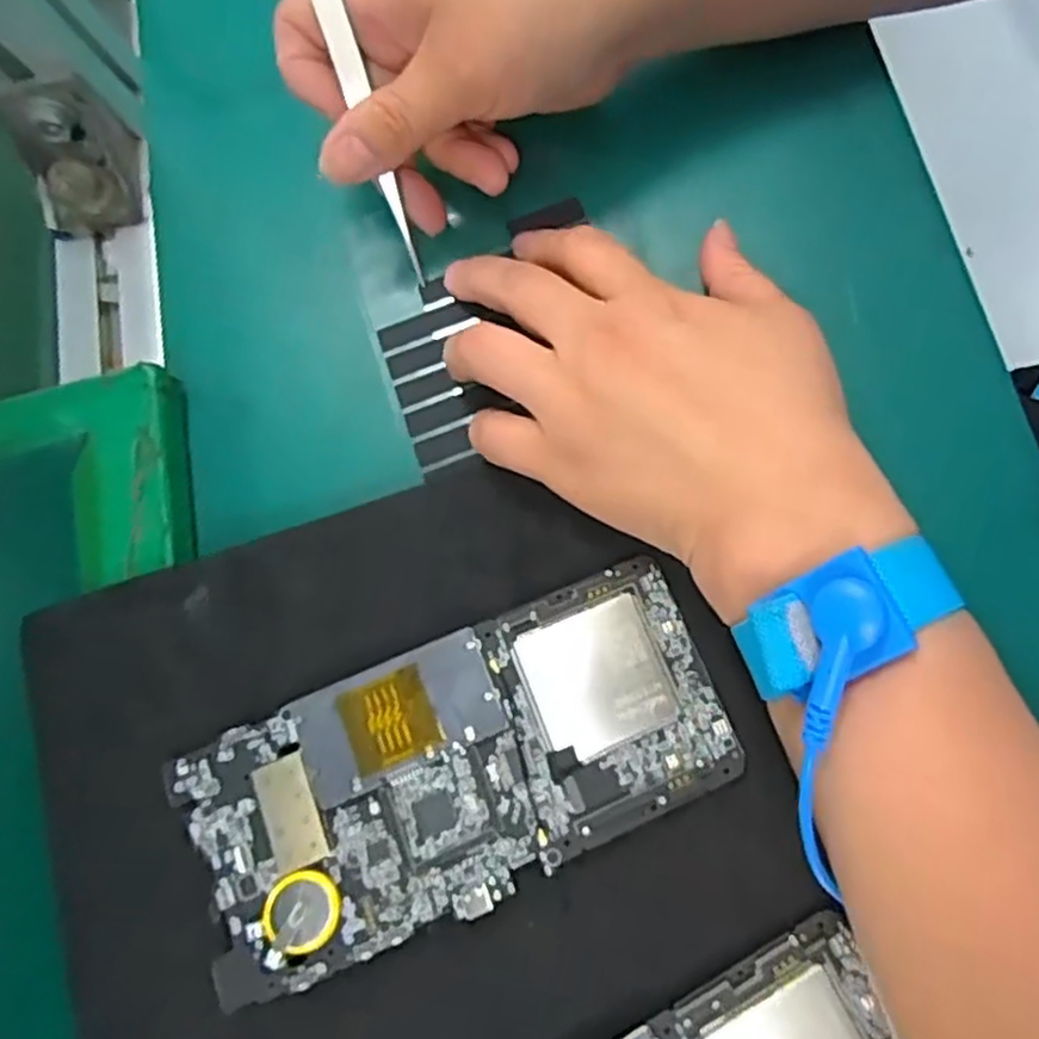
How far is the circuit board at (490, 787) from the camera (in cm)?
23.7
